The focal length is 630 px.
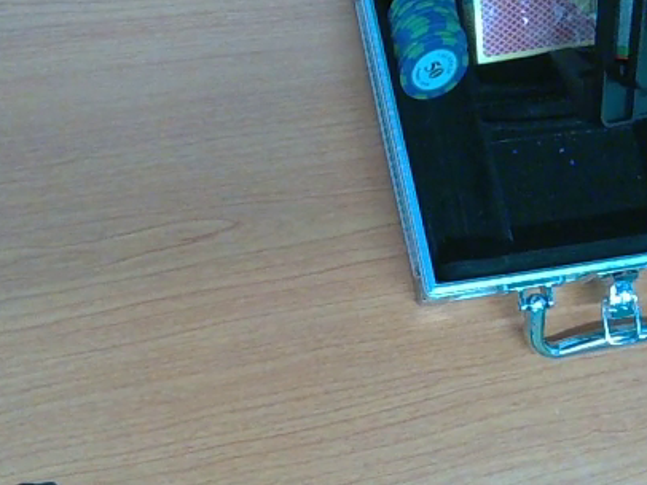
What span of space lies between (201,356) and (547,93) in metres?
0.25

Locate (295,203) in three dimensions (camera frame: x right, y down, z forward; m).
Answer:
(-0.015, -0.021, 0.350)

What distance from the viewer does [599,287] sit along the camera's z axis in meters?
0.34

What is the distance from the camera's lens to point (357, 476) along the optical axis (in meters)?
0.30

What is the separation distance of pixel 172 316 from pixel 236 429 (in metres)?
0.07

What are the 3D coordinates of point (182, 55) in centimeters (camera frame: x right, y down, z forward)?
(-8.2, -10.9, 37.7)

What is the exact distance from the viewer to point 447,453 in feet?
1.02

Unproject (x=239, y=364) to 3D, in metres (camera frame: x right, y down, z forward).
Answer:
(-0.043, 0.063, 0.321)

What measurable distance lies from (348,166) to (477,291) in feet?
0.34

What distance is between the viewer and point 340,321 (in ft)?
1.08

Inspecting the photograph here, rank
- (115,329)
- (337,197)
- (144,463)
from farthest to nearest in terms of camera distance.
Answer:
1. (337,197)
2. (115,329)
3. (144,463)

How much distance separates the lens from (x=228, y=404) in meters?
0.31

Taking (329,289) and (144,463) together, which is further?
(329,289)

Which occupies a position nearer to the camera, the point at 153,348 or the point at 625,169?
the point at 153,348

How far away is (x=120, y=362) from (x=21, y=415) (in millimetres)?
54

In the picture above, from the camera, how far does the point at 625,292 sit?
1.038 feet

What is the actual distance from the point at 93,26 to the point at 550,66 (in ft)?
0.89

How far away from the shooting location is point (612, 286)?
0.32 meters

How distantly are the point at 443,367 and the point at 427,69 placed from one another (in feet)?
0.53

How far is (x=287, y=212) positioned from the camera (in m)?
0.35

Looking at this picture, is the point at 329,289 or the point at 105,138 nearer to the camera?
the point at 329,289

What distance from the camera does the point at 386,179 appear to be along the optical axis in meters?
0.36

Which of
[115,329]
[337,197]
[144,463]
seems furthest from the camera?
[337,197]
